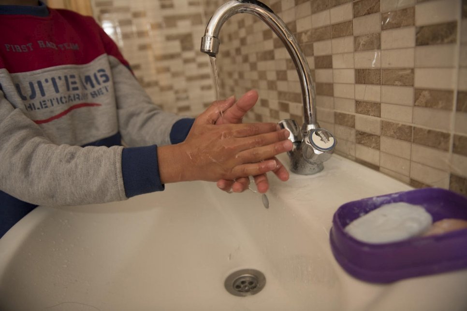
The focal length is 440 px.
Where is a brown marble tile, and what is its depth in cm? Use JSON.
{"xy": [437, 34], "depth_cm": 47.8}
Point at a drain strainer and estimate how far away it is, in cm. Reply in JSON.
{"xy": [245, 282], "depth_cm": 64.9}
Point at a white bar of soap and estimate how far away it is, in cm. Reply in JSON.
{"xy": [391, 223], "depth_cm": 42.6}
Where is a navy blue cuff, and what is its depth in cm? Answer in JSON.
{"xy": [140, 170], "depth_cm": 56.9}
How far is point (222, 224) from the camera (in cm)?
75.5
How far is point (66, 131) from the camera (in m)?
0.78
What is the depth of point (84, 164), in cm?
56.8
